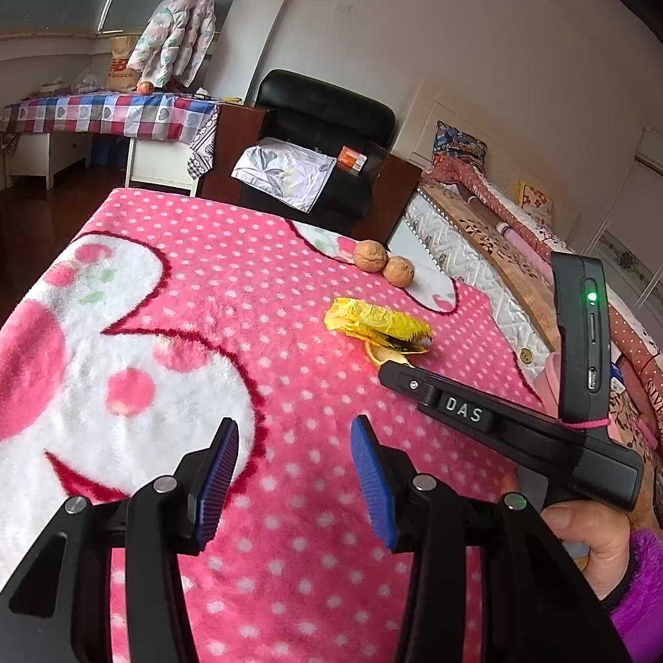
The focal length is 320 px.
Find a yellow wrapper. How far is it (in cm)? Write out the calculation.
Position in the image: (391, 330)
Endpoints: (373, 344), (384, 307)
Size in pixels = sqrt((384 - 373)^2 + (344 - 307)^2) = 39 px
Real size ≈ 2.9 cm
Distance from the camera = focal length * real size / size in pixels = 320 * 2.9 / 39 = 23.8 cm
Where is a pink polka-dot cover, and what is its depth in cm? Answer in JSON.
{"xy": [181, 314], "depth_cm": 20.9}
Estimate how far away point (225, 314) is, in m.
0.22
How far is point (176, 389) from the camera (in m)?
0.17
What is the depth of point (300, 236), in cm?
33.4
